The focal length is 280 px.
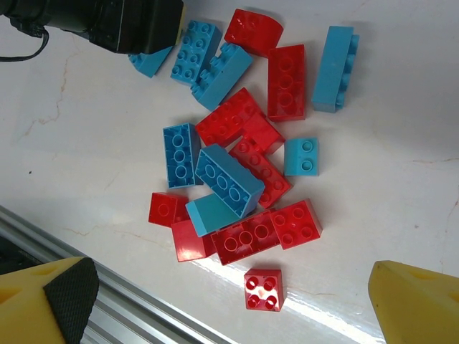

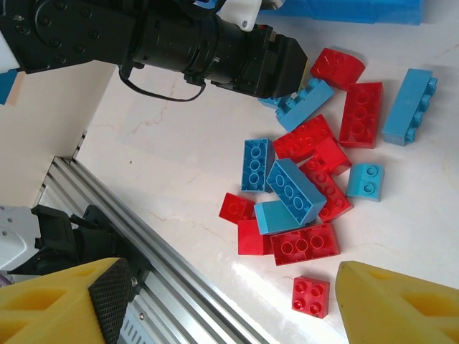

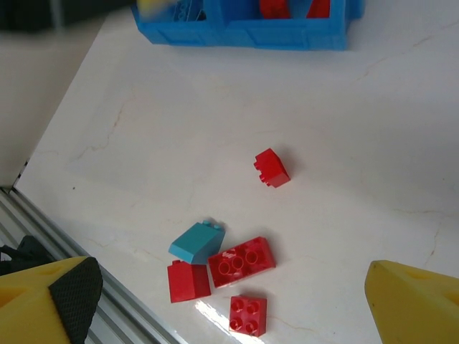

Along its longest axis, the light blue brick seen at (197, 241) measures 6 cm.
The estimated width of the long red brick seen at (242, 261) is 3 cm.
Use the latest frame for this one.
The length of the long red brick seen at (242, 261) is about 7 cm.
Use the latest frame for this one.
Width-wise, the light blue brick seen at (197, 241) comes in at 4 cm.
